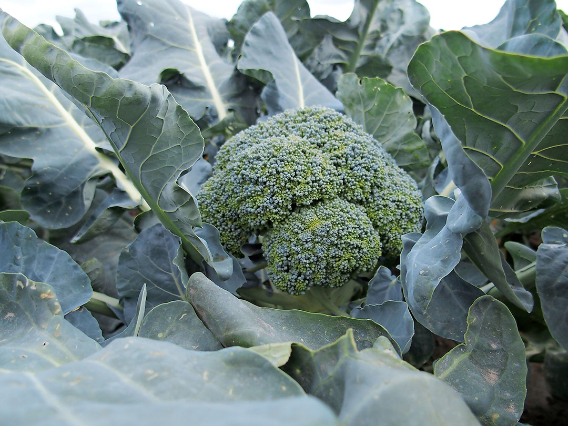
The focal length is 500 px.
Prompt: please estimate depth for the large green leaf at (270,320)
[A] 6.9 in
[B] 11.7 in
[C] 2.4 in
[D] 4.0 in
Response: B

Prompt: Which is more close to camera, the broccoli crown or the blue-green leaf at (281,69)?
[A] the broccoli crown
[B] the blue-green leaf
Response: A

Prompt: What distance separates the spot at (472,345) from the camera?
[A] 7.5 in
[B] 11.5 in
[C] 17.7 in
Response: B

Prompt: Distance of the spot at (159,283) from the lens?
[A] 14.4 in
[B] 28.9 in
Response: A

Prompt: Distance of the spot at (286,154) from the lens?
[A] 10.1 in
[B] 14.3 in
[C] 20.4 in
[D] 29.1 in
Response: B

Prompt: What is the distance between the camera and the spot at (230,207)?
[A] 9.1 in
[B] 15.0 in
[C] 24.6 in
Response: B

